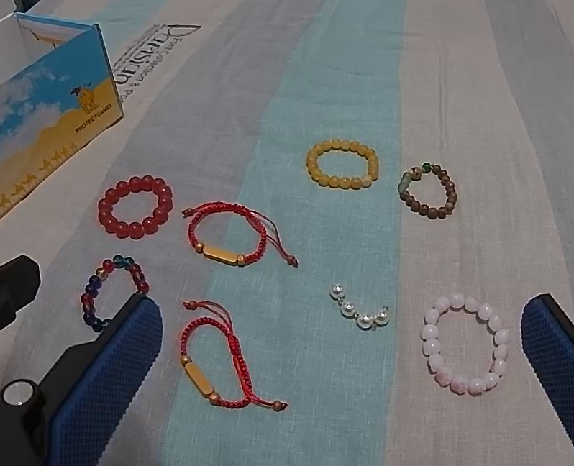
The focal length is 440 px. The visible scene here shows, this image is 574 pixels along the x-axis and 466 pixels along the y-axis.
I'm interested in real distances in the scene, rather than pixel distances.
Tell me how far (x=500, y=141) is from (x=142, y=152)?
377mm

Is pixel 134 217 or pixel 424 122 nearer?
pixel 134 217

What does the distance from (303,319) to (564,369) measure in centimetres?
24.3

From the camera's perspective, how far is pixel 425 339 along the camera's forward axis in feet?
0.968

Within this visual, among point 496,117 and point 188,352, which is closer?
point 188,352

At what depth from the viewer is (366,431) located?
0.859 ft

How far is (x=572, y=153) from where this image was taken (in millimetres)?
399

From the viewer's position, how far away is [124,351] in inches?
3.80

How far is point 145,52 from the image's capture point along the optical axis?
608 mm

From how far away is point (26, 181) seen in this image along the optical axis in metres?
0.403

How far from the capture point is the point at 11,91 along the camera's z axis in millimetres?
346

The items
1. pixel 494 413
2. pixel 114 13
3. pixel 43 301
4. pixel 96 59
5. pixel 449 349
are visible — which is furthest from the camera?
pixel 114 13

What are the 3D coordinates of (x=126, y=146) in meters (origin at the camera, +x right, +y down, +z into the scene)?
(-0.174, -0.088, 0.450)

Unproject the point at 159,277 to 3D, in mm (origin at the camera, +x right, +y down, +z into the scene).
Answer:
(-103, 37, 347)

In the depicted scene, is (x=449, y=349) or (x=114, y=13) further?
(x=114, y=13)

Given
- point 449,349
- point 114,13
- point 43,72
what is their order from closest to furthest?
1. point 449,349
2. point 43,72
3. point 114,13

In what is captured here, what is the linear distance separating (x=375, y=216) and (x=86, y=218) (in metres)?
0.265

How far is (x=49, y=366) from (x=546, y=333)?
0.329m

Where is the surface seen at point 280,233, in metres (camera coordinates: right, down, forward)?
(-0.005, 0.000, 0.366)

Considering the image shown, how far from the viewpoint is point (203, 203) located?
0.392 metres

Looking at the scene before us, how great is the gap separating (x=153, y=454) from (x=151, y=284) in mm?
135

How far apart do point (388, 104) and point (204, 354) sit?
0.336 m

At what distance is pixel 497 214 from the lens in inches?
14.04
